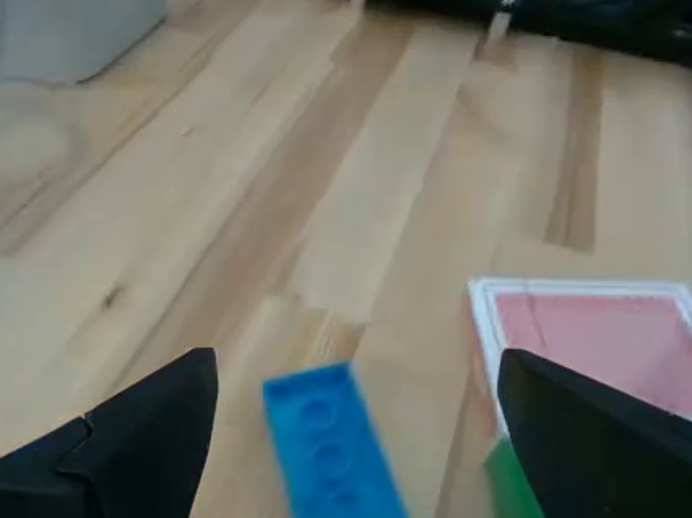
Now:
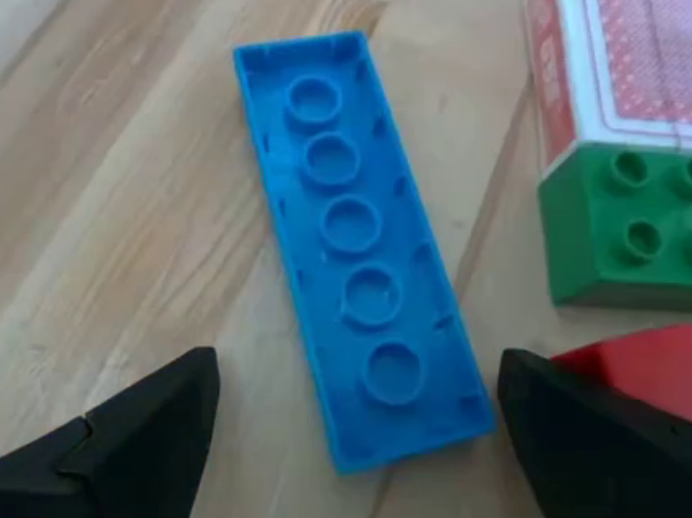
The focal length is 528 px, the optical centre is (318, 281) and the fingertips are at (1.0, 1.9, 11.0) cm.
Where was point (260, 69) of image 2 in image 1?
[279, 393]
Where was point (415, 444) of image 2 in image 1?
out of view
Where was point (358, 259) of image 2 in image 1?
out of view
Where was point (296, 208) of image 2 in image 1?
[308, 499]
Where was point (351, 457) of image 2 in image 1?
out of view
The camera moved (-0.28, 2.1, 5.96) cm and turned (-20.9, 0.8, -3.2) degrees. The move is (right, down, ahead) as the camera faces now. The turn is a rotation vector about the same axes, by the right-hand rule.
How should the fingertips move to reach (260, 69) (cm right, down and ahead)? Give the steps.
In image 1: (279, 393)
Lens distortion: small
Corrected for the turn = (279, 393) rotated by (20.9, -0.8, 3.2) degrees = (271, 196)
Disparity in y = 196 − 69 = 127 px
Pixels from centre = 196 − 281 = -85 px
Depth = (focal length × move down − pixels from centre × move ahead) / disparity = (528 × 2.1 − (-85) × 5.96) / 127 = (1108.8 − (-506.6)) / 127 = 1615.4 / 127 = 12.7 cm
Right of the camera = (x − centre x) × depth / focal length = (260 − 318) × 12.7 / 528 = -1.4 cm
Down from the camera = (y − centre y) × depth / focal length = (69 − 281) × 12.7 / 528 = -5.1 cm
From the fingertips = (right, down, depth) − fingertips = (-1.4, -5.1, 12.7) − (1.0, 1.9, 11.0) = (-2.4, -7.0, 1.7) cm
Between the fingers? no
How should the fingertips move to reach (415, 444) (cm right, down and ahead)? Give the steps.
In image 1: out of view, so can't triangulate
Depth by eye ≈ 10.0 cm
Right of the camera = (x − centre x) × depth / focal length = (415 − 318) × 10.0 / 528 = 1.8 cm
Down from the camera = (y − centre y) × depth / focal length = (444 − 281) × 10.0 / 528 = 3.1 cm
From the fingertips = (right, down, depth) − fingertips = (1.8, 3.1, 10.0) − (1.0, 1.9, 11.0) = (0.8, 1.2, -1.0) cm
Between the fingers? yes
